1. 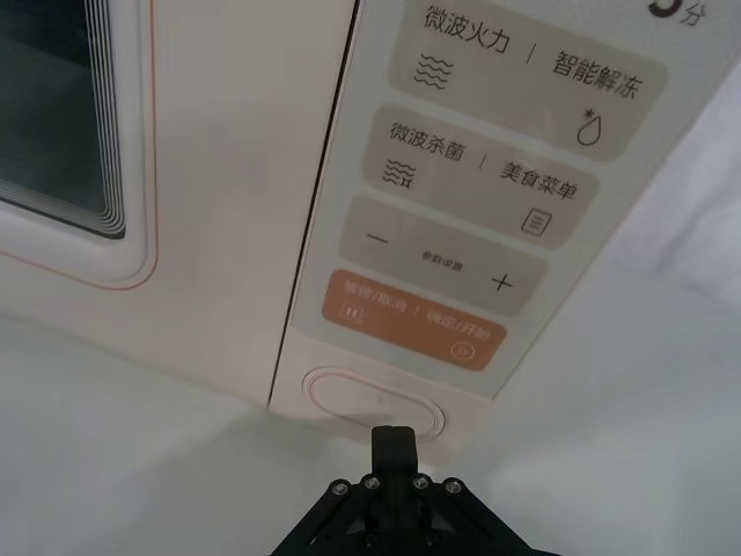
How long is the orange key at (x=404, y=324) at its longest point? 59 millimetres
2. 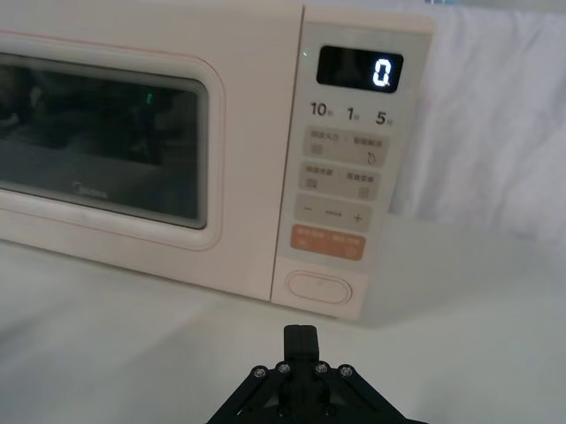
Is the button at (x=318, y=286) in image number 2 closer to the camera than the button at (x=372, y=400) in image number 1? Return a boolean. false
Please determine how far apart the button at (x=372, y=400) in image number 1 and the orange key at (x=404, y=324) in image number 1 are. 43 millimetres
